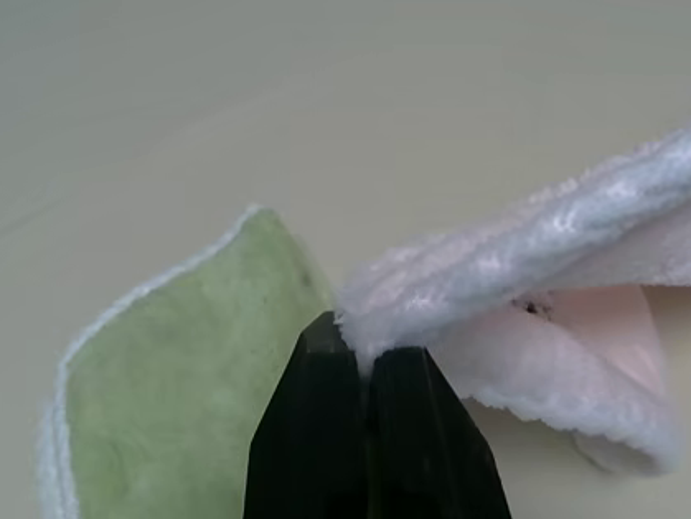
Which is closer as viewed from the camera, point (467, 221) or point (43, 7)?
point (467, 221)

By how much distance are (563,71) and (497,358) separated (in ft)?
0.892

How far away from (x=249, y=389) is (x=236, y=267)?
0.060 metres

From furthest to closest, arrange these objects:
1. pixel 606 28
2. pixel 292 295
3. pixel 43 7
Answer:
1. pixel 43 7
2. pixel 606 28
3. pixel 292 295

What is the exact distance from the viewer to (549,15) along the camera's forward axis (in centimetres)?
41.3

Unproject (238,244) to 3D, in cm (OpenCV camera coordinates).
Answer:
(-4.9, -0.6, 29.5)

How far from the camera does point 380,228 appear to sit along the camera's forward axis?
0.345 m

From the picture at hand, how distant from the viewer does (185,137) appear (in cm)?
42.2

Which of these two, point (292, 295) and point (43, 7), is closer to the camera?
point (292, 295)

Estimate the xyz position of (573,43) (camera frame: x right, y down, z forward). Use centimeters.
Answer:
(13.3, -12.7, 39.4)

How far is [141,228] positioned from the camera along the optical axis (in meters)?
0.383

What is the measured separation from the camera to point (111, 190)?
408 mm

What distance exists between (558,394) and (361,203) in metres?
0.206

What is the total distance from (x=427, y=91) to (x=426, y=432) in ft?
1.105

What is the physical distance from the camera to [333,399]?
0.092m

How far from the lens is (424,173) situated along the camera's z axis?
36.2 cm

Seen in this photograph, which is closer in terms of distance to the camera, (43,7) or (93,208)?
(93,208)

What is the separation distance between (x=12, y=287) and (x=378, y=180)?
22.8 cm

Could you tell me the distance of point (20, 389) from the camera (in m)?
0.334

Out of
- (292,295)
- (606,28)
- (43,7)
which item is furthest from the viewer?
(43,7)

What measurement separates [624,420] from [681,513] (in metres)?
0.095

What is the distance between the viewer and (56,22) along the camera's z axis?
54.3 centimetres

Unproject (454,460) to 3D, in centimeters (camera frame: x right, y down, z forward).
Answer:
(1.3, 2.5, 8.2)
